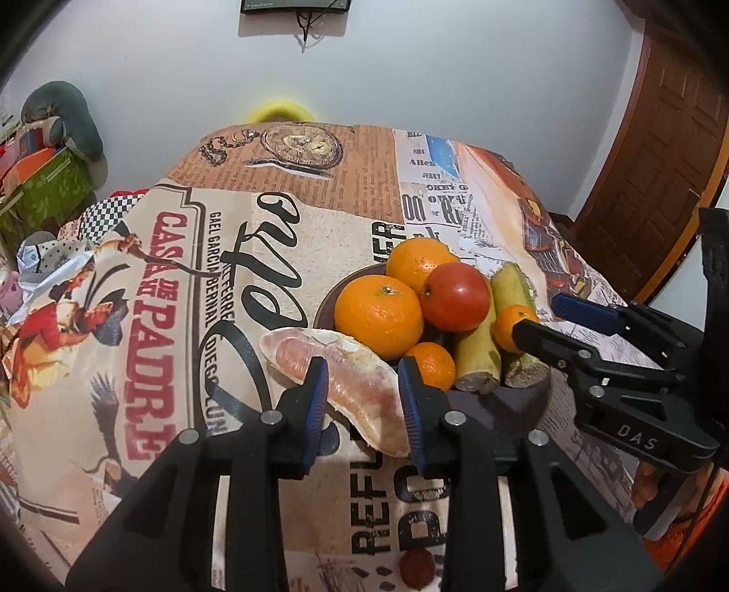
required jaw opening for the red tomato	4.6 cm
depth reading for the dark plate	17.1 cm
